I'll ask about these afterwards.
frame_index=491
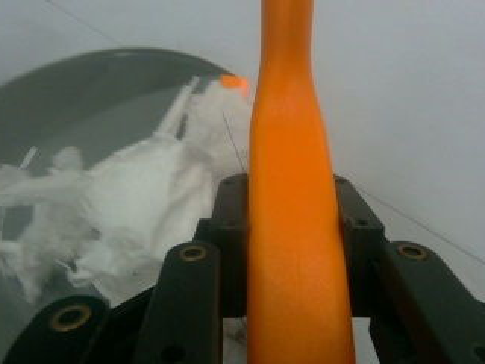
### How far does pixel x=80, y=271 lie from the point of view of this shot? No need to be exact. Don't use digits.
fifteen centimetres

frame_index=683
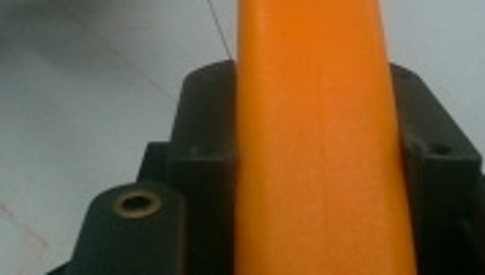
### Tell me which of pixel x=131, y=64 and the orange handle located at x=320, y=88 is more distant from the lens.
pixel x=131, y=64

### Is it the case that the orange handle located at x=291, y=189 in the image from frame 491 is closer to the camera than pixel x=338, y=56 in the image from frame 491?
yes

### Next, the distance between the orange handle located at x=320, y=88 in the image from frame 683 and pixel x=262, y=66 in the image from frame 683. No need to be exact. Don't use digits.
one centimetre

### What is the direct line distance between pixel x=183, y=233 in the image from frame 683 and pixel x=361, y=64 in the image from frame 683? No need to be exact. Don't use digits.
four centimetres

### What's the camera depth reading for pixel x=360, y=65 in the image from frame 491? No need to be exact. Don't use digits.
twenty centimetres

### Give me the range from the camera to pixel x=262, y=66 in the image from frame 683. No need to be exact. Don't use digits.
nine centimetres

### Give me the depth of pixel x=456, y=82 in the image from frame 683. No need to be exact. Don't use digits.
twenty-seven centimetres

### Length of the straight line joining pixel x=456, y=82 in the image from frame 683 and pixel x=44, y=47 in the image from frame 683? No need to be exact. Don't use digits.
twenty-three centimetres

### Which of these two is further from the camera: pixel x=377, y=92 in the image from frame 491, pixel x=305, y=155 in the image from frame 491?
pixel x=377, y=92 in the image from frame 491

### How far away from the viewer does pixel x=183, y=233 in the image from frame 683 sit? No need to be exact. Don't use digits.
seven centimetres

